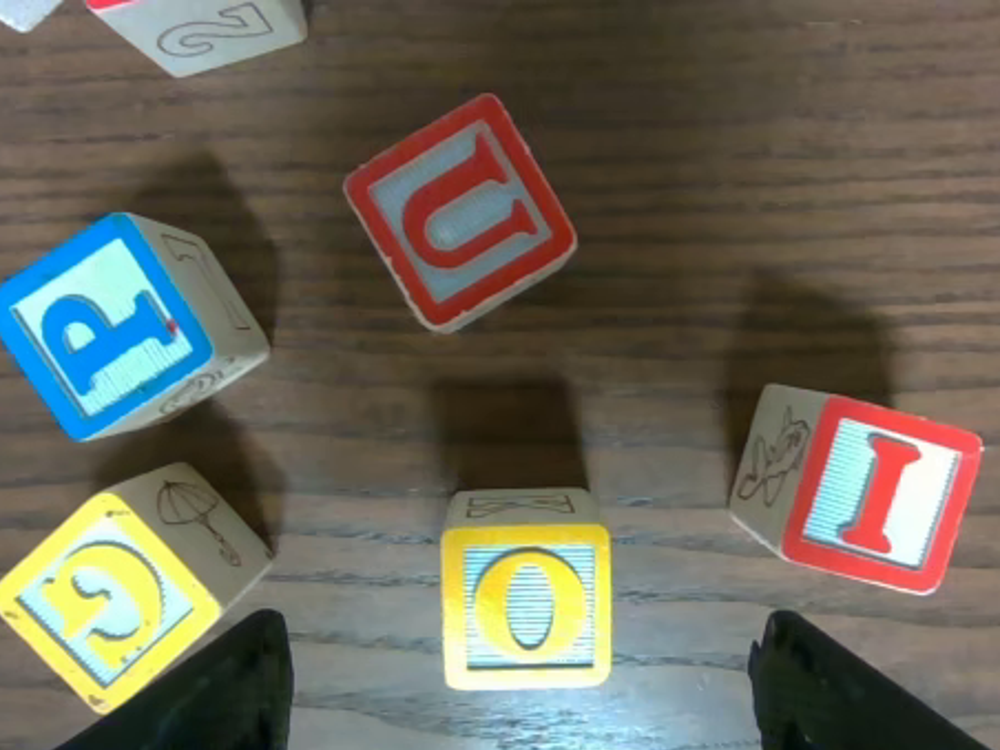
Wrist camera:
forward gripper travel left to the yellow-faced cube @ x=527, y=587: 2.6 centimetres
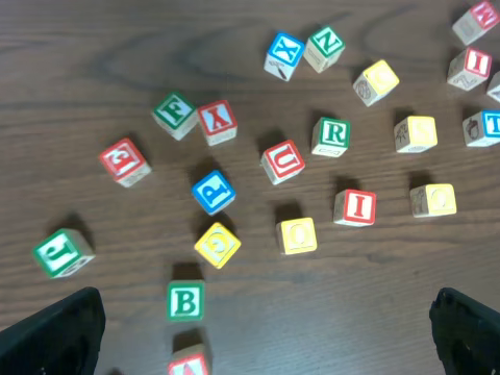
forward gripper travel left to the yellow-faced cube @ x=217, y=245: 17.4 centimetres
